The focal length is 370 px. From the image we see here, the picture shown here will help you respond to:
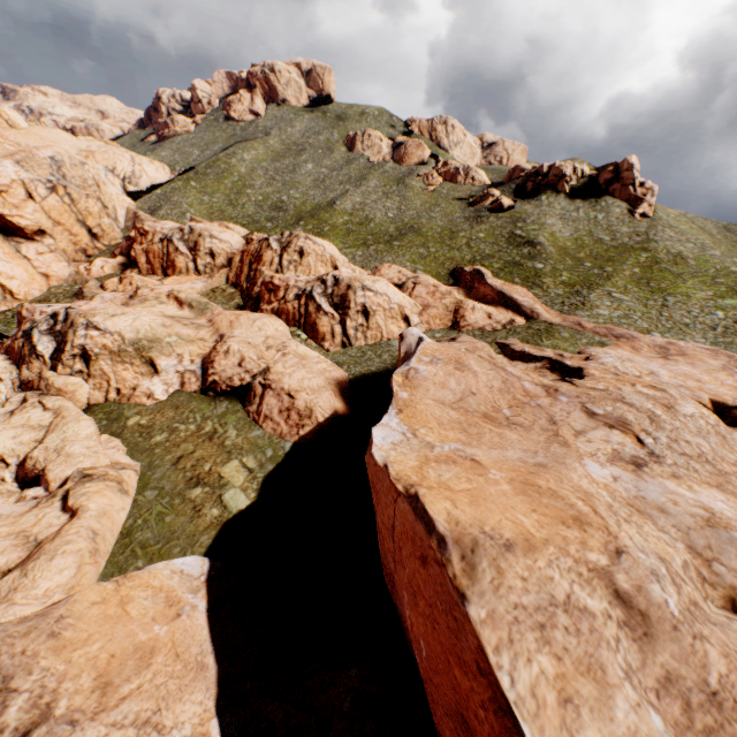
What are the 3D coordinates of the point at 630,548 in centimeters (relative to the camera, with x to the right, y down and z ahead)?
(865, 595, 1216)

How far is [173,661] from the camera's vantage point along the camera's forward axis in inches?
555

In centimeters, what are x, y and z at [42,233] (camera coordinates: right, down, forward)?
(-4864, -2016, 5491)

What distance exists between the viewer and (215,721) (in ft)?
42.7

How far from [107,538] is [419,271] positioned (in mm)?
47516

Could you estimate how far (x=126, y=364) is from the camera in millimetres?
33031

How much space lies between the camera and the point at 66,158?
58875 mm

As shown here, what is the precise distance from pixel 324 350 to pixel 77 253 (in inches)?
2004

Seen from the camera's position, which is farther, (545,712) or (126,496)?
(126,496)

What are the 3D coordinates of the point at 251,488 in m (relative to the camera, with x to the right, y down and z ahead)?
(-7.86, 8.09, 24.78)

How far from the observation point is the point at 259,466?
2636 centimetres

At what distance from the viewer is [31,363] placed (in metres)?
32.7

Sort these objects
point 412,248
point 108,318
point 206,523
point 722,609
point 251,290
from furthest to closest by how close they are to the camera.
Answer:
point 412,248
point 251,290
point 108,318
point 206,523
point 722,609

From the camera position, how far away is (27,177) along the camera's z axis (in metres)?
53.5

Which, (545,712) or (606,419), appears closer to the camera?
(545,712)

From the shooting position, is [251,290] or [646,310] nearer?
[646,310]

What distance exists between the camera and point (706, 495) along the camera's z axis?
15938 millimetres

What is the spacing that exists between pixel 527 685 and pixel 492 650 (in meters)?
0.99

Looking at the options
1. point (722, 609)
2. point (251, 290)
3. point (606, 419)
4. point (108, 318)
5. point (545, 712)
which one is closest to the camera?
point (545, 712)

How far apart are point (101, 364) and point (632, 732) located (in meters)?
39.2

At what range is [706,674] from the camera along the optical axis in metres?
9.99

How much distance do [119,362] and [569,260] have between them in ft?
187

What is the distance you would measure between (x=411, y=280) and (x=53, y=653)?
43611mm
